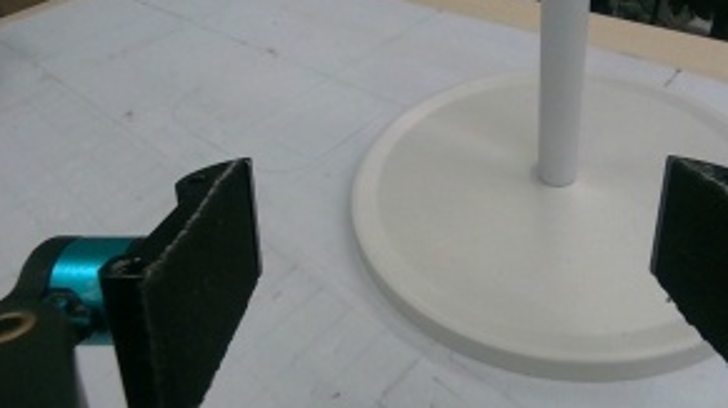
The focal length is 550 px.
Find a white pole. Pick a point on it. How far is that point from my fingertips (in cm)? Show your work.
Where the fingertips would meet: at (442, 201), depth ≈ 11.2 cm
White pole: at (564, 21), depth ≈ 21.6 cm
Ahead = object depth - fingertip depth = 21.6 - 11.2 = 10.4 cm
Right of the fingertips ≈ 5.7 cm
Down from the fingertips ≈ -6.6 cm
Straight-line distance = √(ahead² + right² + down²) = √(10.4² + 5.7² + (-6.6)²) = 13.6 cm
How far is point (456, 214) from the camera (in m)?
0.256
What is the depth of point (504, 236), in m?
0.241
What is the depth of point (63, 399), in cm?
5.0
